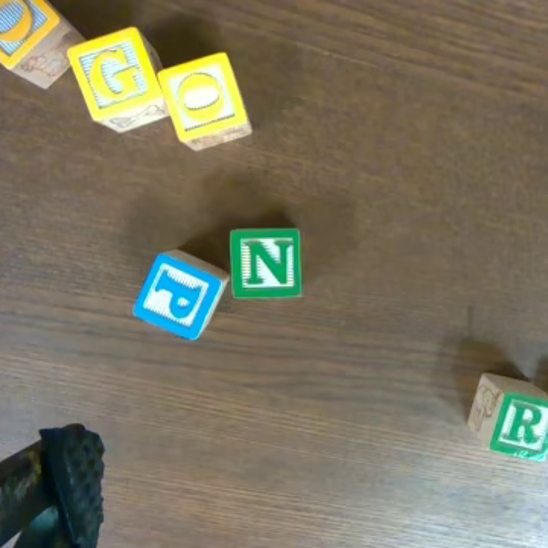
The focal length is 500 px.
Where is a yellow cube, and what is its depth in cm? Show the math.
Location: (201, 92)
Edge pixels: (171, 113), (239, 91)
Apparent span = √((239 - 171)² + (113 - 91)²) = 71 px
Actual span ≈ 3.0 cm
Depth = focal length × actual span / apparent span = 500 × 3.0 / 71 = 21.1 cm
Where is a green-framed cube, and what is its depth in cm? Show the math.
Location: (265, 248)
Edge pixels: (232, 263), (300, 263)
Apparent span = 300 - 232 = 68 px
Actual span ≈ 3.0 cm
Depth = focal length × actual span / apparent span = 500 × 3.0 / 68 = 22.1 cm
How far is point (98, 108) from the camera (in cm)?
20.3
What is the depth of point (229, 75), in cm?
20.7
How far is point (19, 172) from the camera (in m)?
0.231
